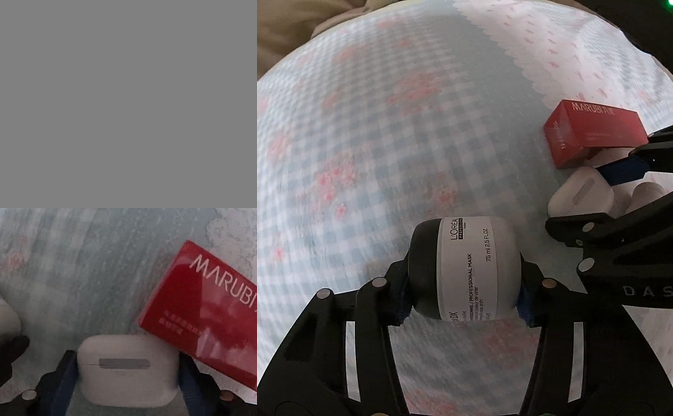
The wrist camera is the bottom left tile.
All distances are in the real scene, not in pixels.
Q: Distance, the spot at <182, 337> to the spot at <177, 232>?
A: around 6.1 centimetres
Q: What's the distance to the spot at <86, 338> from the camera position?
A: around 11.2 centimetres
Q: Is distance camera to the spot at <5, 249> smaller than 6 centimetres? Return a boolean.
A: false
